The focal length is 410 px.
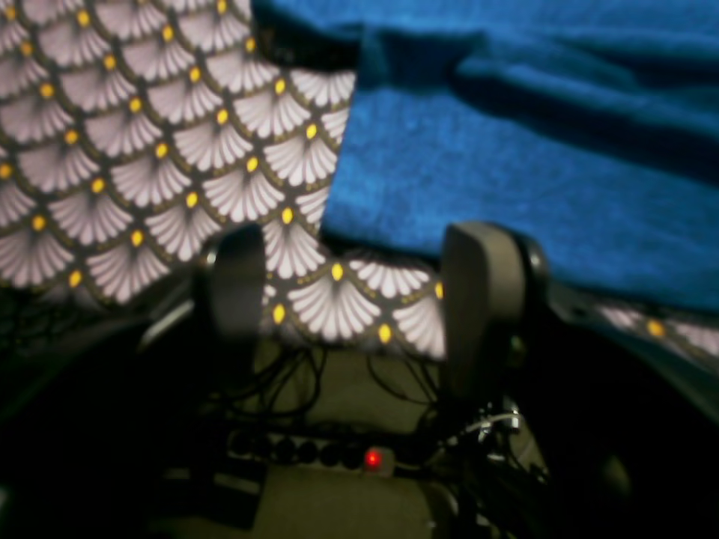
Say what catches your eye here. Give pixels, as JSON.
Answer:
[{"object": "red light", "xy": [371, 459]}]

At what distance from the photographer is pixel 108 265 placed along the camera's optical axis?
15.6 centimetres

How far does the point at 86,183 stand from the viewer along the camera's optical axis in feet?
0.542

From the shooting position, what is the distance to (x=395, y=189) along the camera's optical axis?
164 mm

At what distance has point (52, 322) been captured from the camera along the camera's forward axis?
153 millimetres

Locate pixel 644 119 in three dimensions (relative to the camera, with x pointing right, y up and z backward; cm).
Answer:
(11.8, 6.2, -16.8)

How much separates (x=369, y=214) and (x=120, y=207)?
100mm

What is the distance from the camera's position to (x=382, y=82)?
17.8 centimetres

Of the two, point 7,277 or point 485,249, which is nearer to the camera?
point 485,249

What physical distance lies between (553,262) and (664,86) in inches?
3.74

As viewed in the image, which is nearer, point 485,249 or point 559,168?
point 485,249

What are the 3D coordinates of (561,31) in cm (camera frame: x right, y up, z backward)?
(8.8, 10.4, -17.8)

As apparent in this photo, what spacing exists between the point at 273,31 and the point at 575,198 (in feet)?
0.505

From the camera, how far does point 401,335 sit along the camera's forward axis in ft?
0.490

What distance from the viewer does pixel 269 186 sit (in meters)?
0.168

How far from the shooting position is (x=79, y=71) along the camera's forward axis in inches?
7.09

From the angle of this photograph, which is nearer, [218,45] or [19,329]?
[19,329]

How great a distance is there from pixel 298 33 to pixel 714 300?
0.202 m
